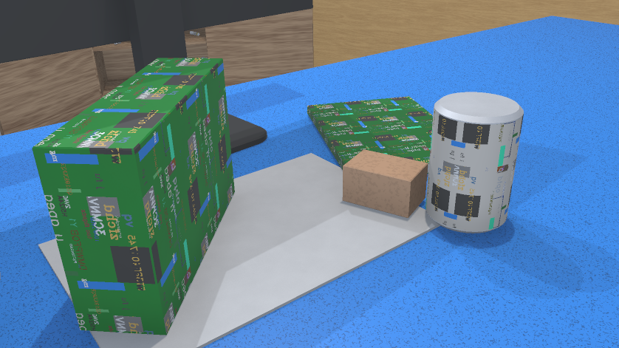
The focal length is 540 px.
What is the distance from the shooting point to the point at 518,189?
1.852 ft

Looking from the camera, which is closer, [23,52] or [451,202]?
[451,202]

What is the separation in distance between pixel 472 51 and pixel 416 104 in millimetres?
406

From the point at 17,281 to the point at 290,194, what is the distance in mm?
257

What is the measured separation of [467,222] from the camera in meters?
0.478

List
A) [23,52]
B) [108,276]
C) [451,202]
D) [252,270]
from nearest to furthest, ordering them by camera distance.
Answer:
[108,276], [252,270], [451,202], [23,52]

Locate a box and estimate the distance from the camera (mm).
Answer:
[139,193], 327 mm

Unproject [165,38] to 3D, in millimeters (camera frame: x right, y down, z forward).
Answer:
(-162, -153, 612)

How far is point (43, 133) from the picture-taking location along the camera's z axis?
0.736 meters

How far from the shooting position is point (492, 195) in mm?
466

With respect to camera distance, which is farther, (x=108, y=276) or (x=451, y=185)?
(x=451, y=185)

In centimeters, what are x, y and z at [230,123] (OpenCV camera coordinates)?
(-10.5, -6.7, 72.6)

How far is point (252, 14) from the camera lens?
0.715 meters

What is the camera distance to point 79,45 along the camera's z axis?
576 mm

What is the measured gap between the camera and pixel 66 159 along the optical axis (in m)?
0.322

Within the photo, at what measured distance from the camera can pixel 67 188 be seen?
331mm

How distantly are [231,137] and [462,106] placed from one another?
317mm

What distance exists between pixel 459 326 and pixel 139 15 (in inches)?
17.63

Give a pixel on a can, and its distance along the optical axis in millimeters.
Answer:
[473, 160], 452 millimeters
